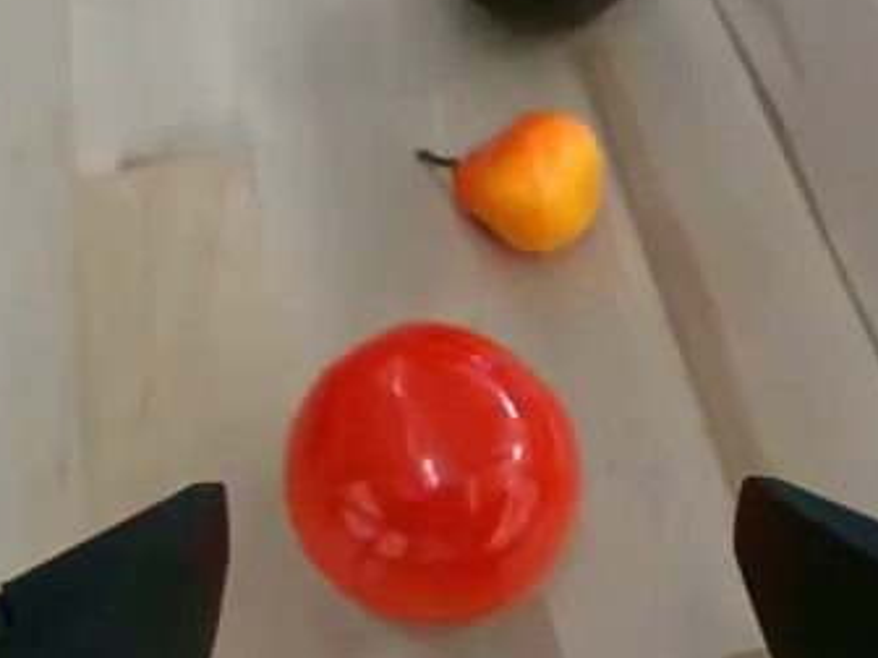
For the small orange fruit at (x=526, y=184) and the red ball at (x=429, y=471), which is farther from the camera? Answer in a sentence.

Of the small orange fruit at (x=526, y=184) and the red ball at (x=429, y=471), the more distant from the viewpoint is the small orange fruit.

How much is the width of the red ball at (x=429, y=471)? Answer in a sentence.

The estimated width of the red ball at (x=429, y=471) is 5.2 centimeters.

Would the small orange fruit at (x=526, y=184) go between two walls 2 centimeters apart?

no

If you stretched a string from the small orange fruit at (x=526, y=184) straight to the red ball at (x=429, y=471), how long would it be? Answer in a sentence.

A string stretched from the small orange fruit at (x=526, y=184) to the red ball at (x=429, y=471) would measure 7.7 centimeters.

